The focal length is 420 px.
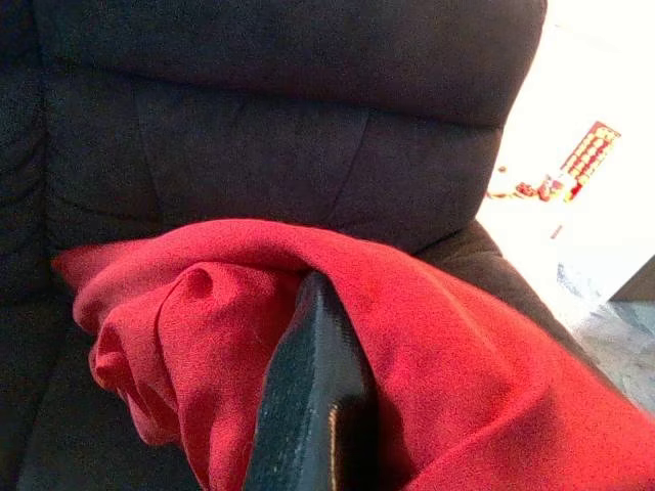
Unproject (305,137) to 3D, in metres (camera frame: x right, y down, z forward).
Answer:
(-0.038, -0.141, 0.542)

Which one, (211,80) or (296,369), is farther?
(211,80)

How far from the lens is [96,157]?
48.1 cm

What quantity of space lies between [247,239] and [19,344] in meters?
0.54

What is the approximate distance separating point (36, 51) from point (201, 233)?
0.47m

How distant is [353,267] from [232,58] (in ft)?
1.52

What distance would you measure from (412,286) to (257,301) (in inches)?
1.54

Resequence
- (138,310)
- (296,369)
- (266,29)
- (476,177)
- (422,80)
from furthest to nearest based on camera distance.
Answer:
(476,177)
(422,80)
(266,29)
(138,310)
(296,369)

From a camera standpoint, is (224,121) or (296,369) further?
(224,121)

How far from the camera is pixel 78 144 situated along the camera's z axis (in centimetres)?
47.3

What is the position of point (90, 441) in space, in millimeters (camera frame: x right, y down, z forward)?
(-253, 202, 427)

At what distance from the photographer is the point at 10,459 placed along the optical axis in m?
0.40

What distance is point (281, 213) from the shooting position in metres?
0.56

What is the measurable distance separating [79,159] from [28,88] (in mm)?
85

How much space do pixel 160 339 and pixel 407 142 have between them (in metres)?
0.54

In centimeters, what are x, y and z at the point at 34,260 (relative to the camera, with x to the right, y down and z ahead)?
(-37.2, 1.8, 50.8)

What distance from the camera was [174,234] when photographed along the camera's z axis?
117 millimetres

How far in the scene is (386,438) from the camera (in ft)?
0.20

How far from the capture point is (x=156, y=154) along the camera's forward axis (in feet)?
1.62

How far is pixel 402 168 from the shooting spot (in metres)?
0.59

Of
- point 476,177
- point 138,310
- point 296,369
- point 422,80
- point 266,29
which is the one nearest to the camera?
point 296,369

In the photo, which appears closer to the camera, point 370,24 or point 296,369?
point 296,369

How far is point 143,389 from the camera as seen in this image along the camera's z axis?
4.27 inches
